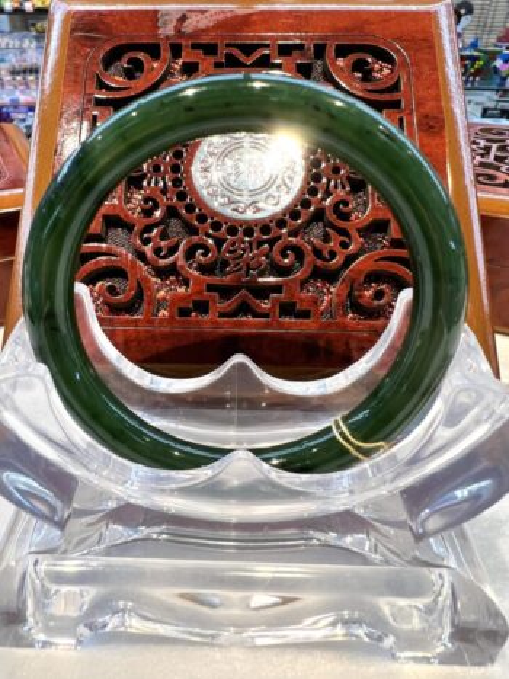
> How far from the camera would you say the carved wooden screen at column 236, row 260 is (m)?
~0.240 m
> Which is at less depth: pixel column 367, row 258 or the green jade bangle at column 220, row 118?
the green jade bangle at column 220, row 118
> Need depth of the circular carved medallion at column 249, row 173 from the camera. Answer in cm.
~24.3 cm
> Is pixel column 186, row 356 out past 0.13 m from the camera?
yep
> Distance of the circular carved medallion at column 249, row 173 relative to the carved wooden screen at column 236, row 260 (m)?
~0.021 m
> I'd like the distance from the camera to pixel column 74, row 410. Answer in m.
~0.185 m
